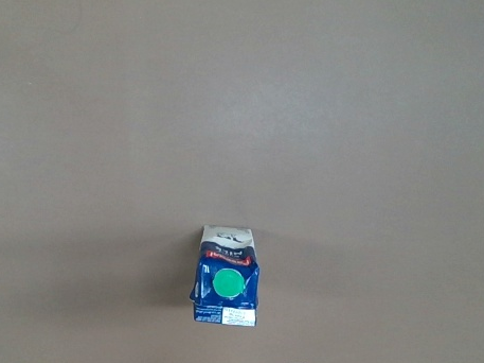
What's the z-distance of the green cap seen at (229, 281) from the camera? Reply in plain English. Measured from the camera, the green cap seen at (229, 281) is 45.7cm away.
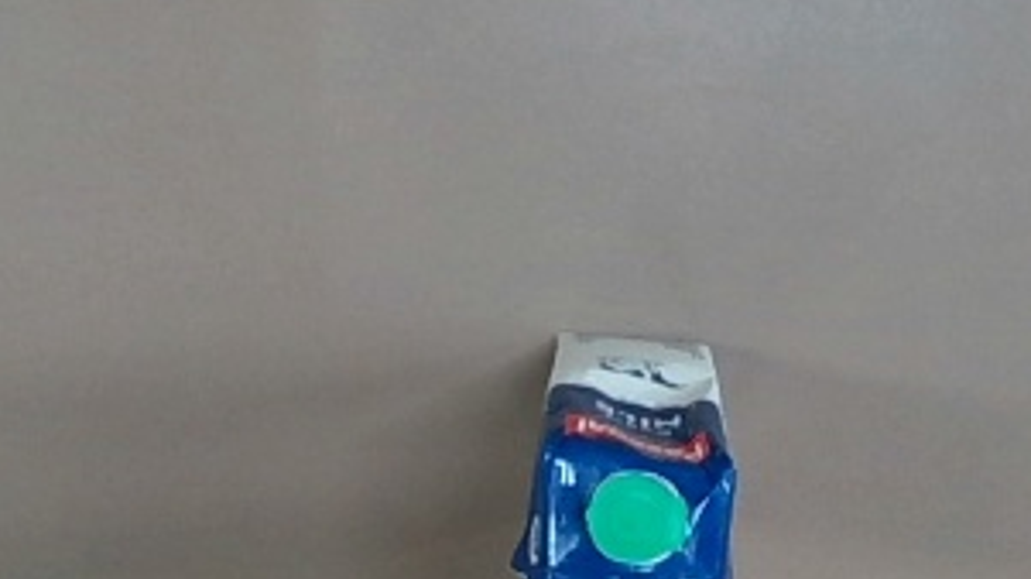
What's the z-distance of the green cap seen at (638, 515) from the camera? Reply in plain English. Measured from the camera, the green cap seen at (638, 515) is 45.7cm away.
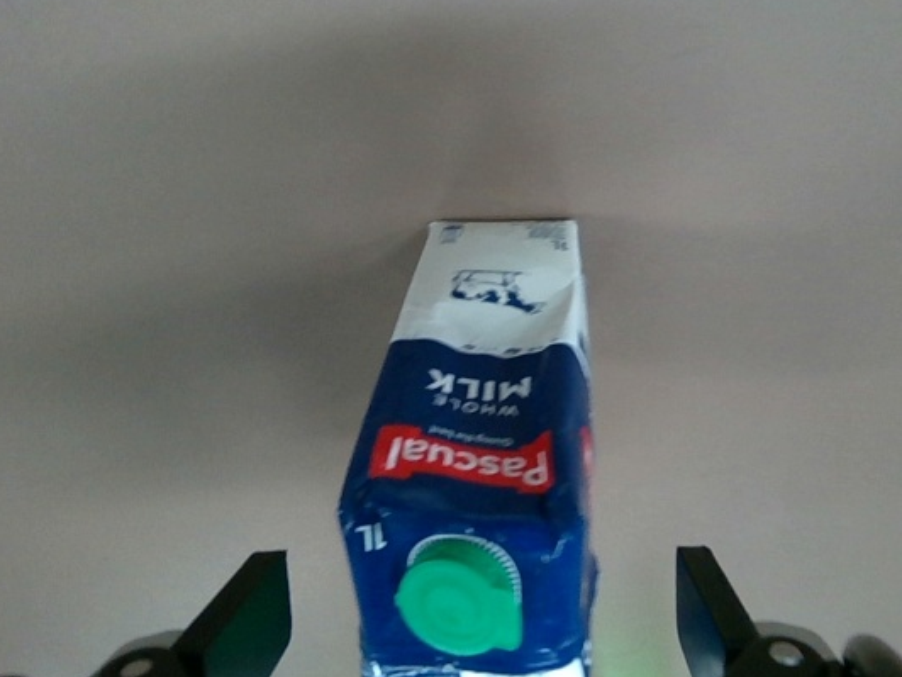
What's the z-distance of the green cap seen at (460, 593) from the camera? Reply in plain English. Measured from the camera, the green cap seen at (460, 593) is 17.0cm away.
